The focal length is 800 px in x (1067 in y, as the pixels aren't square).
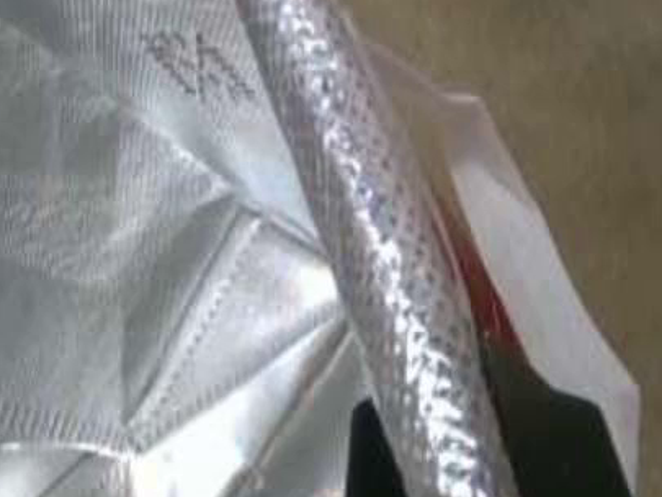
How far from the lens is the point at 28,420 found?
247 mm

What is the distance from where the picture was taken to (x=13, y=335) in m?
0.24

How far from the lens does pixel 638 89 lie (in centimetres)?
81.8

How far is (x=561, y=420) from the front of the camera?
120 mm

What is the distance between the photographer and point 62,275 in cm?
23.9

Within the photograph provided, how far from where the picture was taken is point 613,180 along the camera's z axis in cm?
75.6

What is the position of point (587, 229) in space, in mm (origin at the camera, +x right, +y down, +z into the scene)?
(238, -12, 727)

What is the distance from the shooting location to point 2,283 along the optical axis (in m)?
0.24

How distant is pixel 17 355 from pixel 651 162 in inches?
26.15

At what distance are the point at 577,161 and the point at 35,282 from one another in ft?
2.08

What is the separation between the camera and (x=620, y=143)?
781 millimetres

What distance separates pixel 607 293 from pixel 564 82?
0.739 ft

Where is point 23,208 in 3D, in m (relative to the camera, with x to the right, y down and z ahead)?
(-0.086, -0.008, 0.232)

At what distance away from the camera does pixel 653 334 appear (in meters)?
0.65

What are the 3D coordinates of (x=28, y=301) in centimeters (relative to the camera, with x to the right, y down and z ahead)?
(-8.9, 1.2, 24.1)
